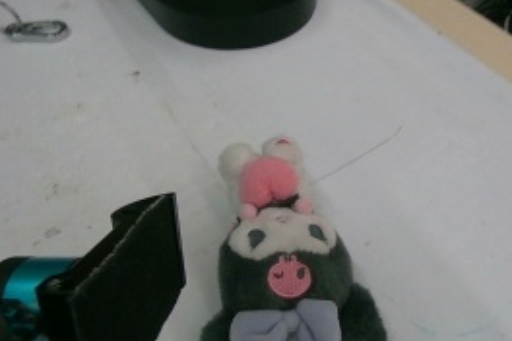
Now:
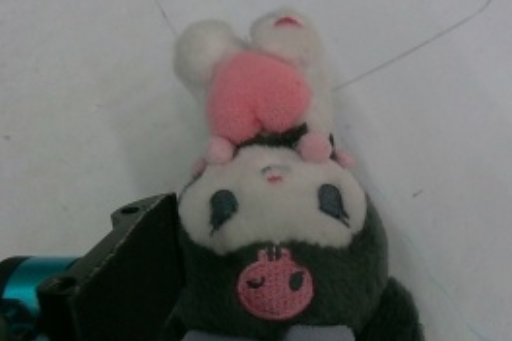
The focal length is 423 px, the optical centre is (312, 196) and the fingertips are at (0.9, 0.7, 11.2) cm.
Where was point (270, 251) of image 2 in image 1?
[285, 257]
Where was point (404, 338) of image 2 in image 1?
[367, 312]
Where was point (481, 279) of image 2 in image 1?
[415, 293]
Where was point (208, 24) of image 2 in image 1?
[238, 145]
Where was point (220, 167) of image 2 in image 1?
[251, 219]
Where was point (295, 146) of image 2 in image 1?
[293, 206]
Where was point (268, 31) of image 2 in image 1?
[273, 147]
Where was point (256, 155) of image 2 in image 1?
[271, 212]
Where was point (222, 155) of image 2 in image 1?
[251, 213]
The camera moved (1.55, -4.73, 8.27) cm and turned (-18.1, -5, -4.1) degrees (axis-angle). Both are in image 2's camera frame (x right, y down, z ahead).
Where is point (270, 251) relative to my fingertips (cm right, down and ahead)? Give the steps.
Match in image 1: (285, 257)
Lens distortion: small
Without the rotation = (285, 257) rotated by (18.1, 5, 4.1) degrees = (323, 121)
Parallax in y = 121 - 251 = -130 px
Pixels from centre = 121 - 196 = -75 px
Depth = (focal length × move down - pixels from centre × move ahead) / parallax = (423 × (-4.73) - (-75) × 8.27) / (-130) = (-2000.79 - (-620.25)) / (-130) = -1380.54 / (-130) = 10.6 cm
Right of the camera = (x - centre x) × depth / focal length = (270 - 312) × 10.6 / 423 = -1.1 cm
Down from the camera = (y - centre y) × depth / focal length = (251 - 196) × 10.6 / 423 = 1.4 cm
Offset = (right, down, depth) - fingertips = (-1.1, 1.4, 10.6) - (0.9, 0.7, 11.2) = (-2.0, 0.7, -0.6) cm
Would closing now pinch that exact spot? yes
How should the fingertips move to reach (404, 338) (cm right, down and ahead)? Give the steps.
Match in image 1: (367, 312)
Lens distortion: small
Without the rotation = (367, 312) rotated by (18.1, 5, 4.1) degrees = (399, 181)
Parallax in y = 181 - 338 = -157 px
Pixels from centre = 181 - 196 = -15 px
Depth = (focal length × move down - pixels from centre × move ahead) / parallax = (423 × (-4.73) - (-15) × 8.27) / (-157) = (-2000.79 - (-124.05)) / (-157) = -1876.74 / (-157) = 12.0 cm
Right of the camera = (x - centre x) × depth / focal length = (404 - 312) × 12.0 / 423 = 2.6 cm
Down from the camera = (y - centre y) × depth / focal length = (338 - 196) × 12.0 / 423 = 4.0 cm
Offset = (right, down, depth) - fingertips = (2.6, 4.0, 12.0) - (0.9, 0.7, 11.2) = (1.7, 3.3, 0.8) cm
Would closing now pinch that exact spot? no
